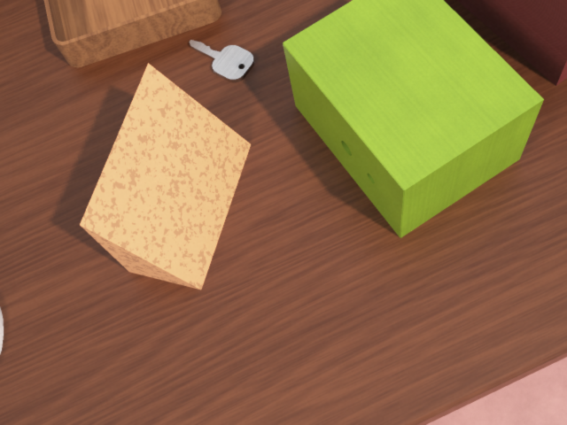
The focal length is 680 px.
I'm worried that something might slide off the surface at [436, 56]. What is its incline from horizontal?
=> 0 degrees
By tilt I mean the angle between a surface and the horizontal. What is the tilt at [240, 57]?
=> 0 degrees
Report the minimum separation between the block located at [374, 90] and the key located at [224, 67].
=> 1.5 inches
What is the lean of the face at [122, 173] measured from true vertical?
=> 32 degrees
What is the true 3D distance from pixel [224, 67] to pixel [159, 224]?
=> 4.7 inches
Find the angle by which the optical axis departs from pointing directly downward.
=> 25 degrees
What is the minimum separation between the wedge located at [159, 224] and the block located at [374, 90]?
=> 1.4 inches
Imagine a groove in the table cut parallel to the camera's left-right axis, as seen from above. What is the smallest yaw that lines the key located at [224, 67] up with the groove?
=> 34 degrees
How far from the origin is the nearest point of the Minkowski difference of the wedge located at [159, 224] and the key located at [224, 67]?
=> 1.5 inches
